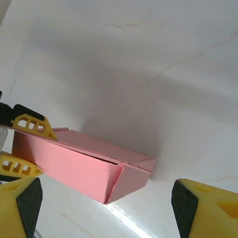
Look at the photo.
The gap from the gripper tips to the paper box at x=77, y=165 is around 10.9 centimeters.
